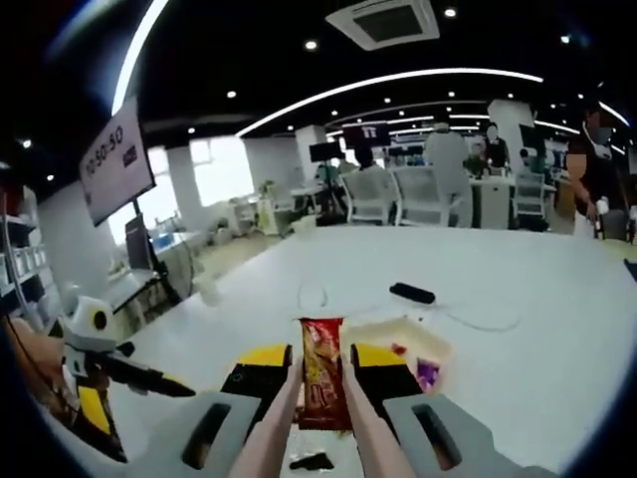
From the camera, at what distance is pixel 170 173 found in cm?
349.9

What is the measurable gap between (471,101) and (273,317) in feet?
19.320

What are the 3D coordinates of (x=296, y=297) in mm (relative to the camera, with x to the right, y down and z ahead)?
(-69, 134, 548)

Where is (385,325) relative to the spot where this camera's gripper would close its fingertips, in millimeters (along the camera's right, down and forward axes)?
(104, 86, 224)

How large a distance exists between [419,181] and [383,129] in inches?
52.55

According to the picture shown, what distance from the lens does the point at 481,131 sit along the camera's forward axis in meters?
3.766

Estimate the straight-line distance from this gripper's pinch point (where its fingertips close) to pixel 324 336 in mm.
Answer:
12

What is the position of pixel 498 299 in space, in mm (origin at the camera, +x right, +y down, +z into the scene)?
(395, 117, 340)

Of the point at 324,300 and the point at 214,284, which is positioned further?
the point at 214,284

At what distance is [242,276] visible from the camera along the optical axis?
2.429 ft

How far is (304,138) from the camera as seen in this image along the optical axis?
18.069ft

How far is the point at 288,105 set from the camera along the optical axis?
136.87 inches

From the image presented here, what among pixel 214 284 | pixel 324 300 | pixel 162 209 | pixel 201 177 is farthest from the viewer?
pixel 201 177

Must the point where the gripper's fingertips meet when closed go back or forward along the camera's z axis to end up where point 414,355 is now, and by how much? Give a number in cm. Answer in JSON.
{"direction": "forward", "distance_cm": 16.2}

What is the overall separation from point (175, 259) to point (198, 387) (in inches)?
79.55

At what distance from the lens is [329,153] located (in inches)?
143.42

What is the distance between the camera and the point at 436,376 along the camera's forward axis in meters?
0.229

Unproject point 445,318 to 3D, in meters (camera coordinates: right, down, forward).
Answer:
(0.247, 0.143, 0.354)

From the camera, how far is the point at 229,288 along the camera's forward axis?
66.2 centimetres

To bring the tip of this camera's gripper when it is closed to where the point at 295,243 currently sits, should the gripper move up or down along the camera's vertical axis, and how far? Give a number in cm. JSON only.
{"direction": "up", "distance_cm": 7.2}

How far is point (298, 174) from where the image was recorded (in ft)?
20.172

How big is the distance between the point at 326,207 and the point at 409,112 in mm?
3661

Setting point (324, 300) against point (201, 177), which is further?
point (201, 177)

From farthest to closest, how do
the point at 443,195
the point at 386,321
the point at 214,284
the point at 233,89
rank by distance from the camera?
1. the point at 233,89
2. the point at 443,195
3. the point at 214,284
4. the point at 386,321

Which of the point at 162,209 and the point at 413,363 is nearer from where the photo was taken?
the point at 413,363

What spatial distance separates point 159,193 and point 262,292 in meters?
4.424

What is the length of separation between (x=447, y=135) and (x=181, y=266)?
290.3 centimetres
